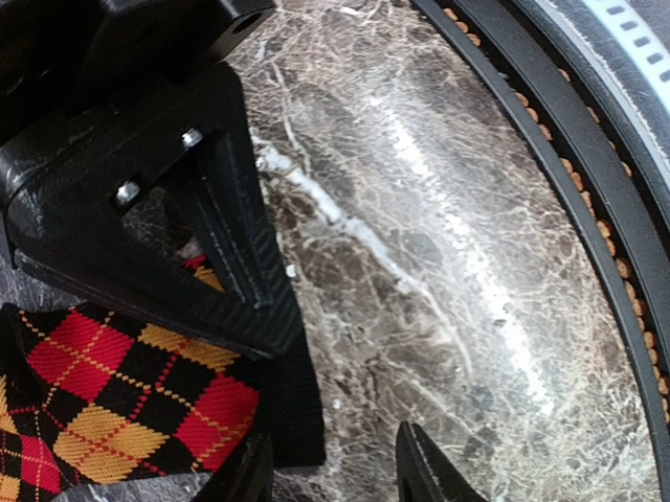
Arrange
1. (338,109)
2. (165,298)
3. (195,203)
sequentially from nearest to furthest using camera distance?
(165,298) < (195,203) < (338,109)

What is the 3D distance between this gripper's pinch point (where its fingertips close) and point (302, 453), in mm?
23

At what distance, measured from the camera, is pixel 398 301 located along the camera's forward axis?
116 millimetres

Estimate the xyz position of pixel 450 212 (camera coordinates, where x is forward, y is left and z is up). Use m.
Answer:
(0.117, -0.042, 0.014)

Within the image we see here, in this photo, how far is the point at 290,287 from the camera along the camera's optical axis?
4.03 inches

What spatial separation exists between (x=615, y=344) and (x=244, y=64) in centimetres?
18.7

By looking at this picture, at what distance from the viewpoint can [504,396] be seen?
0.350ft

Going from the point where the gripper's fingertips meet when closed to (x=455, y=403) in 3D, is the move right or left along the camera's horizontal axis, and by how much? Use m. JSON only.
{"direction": "right", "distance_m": 0.041}

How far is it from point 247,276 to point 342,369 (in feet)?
0.147

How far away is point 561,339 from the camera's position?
4.19 inches

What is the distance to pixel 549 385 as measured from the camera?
0.105m

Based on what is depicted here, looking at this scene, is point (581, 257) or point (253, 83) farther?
point (253, 83)

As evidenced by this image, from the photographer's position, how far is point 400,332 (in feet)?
0.374

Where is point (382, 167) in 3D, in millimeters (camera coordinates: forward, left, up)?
(122, -20, 30)

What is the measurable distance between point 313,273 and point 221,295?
0.042 metres

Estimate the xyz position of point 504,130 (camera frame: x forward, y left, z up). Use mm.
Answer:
(118, -67, 46)

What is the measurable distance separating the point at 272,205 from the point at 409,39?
0.293ft

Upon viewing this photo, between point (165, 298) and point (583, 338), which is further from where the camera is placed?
point (583, 338)

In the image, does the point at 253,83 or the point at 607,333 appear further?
the point at 253,83

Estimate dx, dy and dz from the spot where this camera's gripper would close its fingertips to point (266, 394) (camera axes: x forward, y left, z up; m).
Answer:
(0.017, 0.022, 0.008)

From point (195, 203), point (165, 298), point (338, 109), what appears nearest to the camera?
point (165, 298)

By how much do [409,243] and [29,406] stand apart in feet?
0.573

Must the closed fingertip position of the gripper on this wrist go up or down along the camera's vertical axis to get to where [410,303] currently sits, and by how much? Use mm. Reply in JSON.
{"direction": "up", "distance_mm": 37}

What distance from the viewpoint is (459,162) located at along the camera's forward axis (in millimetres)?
119

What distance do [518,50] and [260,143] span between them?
11.6cm

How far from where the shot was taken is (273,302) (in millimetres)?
98

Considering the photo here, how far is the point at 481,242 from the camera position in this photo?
0.376 ft
